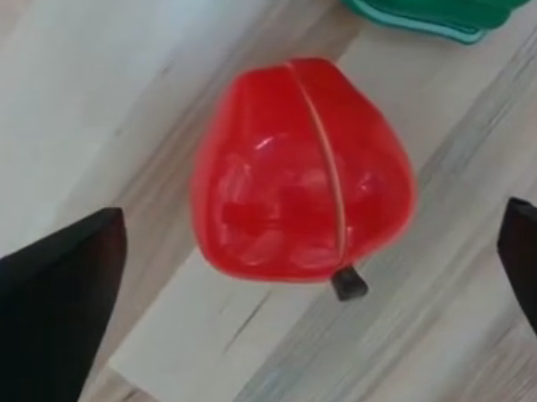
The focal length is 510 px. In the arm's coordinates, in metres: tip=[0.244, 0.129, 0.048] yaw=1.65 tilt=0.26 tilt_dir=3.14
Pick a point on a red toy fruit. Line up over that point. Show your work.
Red toy fruit: at (305, 181)
Spot straight below the gripper: (305, 217)
Offset right in the image ≈ 0.000 m
Offset up in the image ≈ 0.008 m
Image right, in the arm's axes = (cos(yaw), sin(yaw)) = (cos(1.65), sin(1.65)) = (-0.079, 0.997)
Image up, in the arm's axes = (-sin(yaw), cos(yaw)) = (-0.997, -0.079)
Move = offset right × image right + offset up × image up = 0.000 × (-0.079, 0.997) + 0.008 × (-0.997, -0.079) = (-0.008, -0.001) m
Target = tip + move = (0.244, 0.129) + (-0.008, -0.001) = (0.236, 0.128) m
Length of the move = √((-0.008)² + (-0.001)²) = 0.008 m
Already lined up (within 0.02 m)? 0.008 < 0.02, so yes
